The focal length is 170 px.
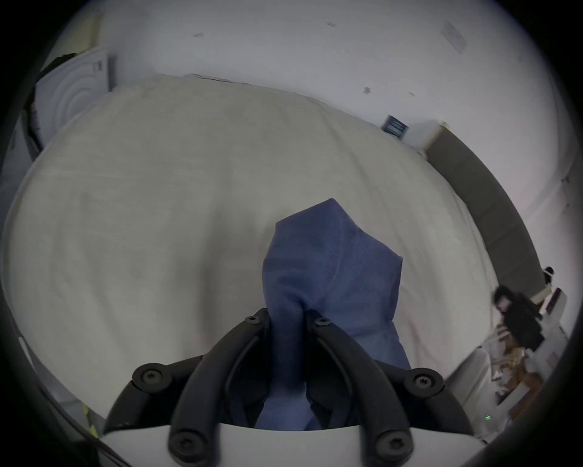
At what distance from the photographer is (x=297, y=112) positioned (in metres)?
0.476

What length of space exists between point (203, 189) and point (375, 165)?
431mm

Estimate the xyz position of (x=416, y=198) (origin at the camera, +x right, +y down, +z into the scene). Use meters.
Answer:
(0.365, -0.104, 0.417)

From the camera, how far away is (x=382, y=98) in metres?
0.722

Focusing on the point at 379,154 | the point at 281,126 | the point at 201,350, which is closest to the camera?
the point at 201,350

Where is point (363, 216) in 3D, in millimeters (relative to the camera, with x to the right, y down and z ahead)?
(126, -31, 285)

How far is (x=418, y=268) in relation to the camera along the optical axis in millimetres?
276

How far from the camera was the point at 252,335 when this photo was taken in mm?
74

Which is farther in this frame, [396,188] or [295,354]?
[396,188]

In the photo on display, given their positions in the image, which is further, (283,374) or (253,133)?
(253,133)

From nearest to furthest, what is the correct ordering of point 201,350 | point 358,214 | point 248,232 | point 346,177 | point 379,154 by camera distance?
1. point 201,350
2. point 248,232
3. point 358,214
4. point 346,177
5. point 379,154

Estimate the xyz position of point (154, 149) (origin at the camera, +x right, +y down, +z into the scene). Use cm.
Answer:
(-23.5, -14.5, 21.2)

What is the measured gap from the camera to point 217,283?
15.9 centimetres

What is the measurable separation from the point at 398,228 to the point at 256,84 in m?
0.970

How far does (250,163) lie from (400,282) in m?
0.313

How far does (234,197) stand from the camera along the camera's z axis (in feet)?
0.709

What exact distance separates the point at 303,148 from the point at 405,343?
40.1 centimetres

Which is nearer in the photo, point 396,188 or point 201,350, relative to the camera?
point 201,350

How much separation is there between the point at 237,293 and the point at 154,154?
10.28 inches

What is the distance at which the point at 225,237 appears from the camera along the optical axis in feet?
0.609

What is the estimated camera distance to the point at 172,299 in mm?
134

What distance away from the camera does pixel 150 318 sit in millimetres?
115

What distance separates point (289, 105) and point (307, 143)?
0.976 ft
